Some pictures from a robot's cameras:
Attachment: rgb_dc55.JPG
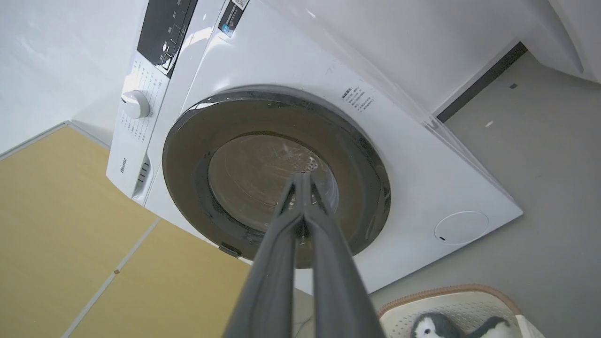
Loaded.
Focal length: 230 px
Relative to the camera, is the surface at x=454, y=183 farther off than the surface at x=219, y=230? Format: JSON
{"result": false}
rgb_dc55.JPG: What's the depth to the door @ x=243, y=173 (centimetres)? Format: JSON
{"result_cm": 54.6}
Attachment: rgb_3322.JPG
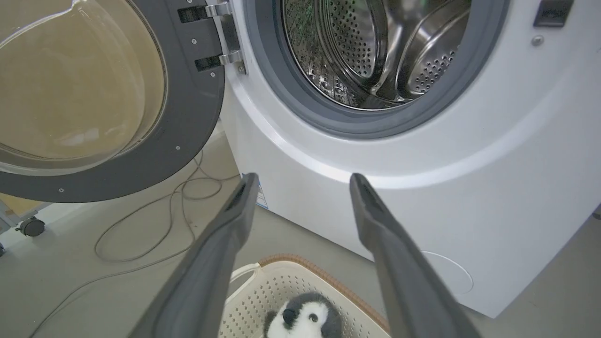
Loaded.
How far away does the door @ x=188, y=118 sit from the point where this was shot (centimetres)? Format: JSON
{"result_cm": 41.5}
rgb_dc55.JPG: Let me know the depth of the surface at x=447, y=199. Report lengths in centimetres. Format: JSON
{"result_cm": 48.1}
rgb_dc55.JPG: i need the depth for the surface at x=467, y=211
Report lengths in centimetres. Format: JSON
{"result_cm": 49.4}
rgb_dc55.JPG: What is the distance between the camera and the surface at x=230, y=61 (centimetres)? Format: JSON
{"result_cm": 38.0}
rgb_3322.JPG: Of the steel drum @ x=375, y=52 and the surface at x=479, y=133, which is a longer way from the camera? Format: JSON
{"result": "steel drum @ x=375, y=52"}
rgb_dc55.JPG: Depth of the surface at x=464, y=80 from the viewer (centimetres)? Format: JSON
{"result_cm": 80.3}
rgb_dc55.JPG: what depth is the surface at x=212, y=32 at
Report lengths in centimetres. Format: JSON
{"result_cm": 36.0}
